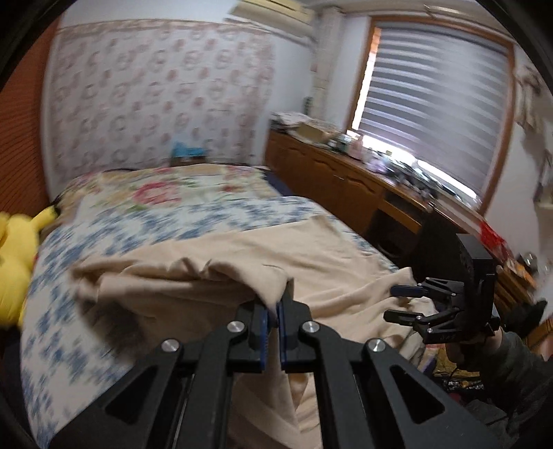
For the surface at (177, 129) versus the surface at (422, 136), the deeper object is the surface at (177, 129).
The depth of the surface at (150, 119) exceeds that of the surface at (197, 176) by 24 centimeters.
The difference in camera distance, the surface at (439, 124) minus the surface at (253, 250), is 77 centimeters.
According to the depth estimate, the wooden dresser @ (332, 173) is 159 centimeters from the camera.
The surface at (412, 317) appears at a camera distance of 22 centimeters.
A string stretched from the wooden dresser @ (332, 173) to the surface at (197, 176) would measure 101 centimeters.
